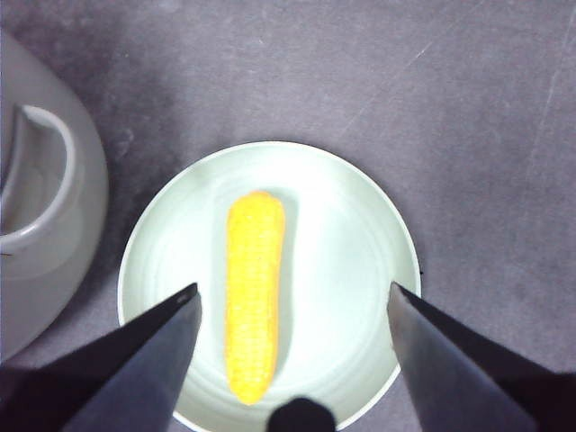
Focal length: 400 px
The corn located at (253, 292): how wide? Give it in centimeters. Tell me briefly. The corn located at (253, 292) has a width of 3.4 cm.
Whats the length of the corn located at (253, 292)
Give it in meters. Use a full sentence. The longest visible dimension of the corn located at (253, 292) is 0.135 m.
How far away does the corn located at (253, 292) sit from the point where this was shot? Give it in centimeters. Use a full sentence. The corn located at (253, 292) has a depth from the camera of 25.5 cm.
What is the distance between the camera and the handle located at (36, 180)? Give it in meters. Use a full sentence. The z-distance from the camera to the handle located at (36, 180) is 0.200 m.
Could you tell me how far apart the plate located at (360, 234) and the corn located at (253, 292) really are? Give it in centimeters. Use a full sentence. The corn located at (253, 292) lies at a distance from the plate located at (360, 234) of about 9.1 cm.
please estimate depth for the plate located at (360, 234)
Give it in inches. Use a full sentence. Relative to the camera, the plate located at (360, 234) sits at a depth of 11.7 in.
